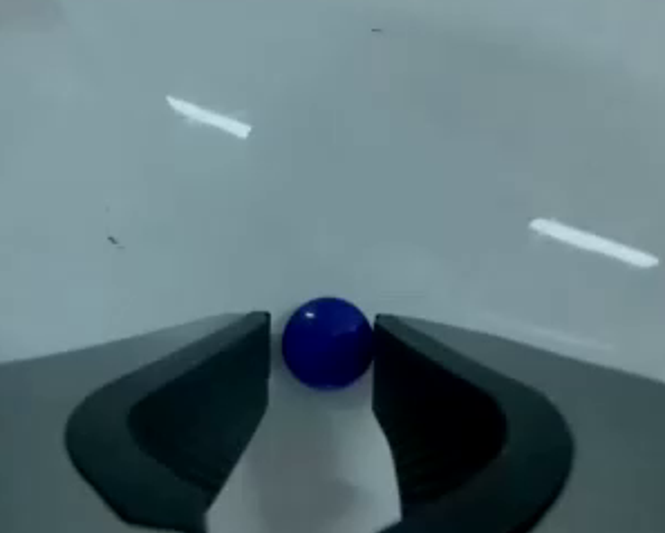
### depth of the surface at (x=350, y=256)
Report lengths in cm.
13.7 centimetres

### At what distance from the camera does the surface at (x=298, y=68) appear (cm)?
16.1 centimetres

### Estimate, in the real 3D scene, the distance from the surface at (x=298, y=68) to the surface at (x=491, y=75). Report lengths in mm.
113 millimetres

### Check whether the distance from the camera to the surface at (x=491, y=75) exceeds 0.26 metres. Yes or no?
no

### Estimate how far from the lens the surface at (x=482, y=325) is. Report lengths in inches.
5.1 inches

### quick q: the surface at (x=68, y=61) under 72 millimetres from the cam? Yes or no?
no

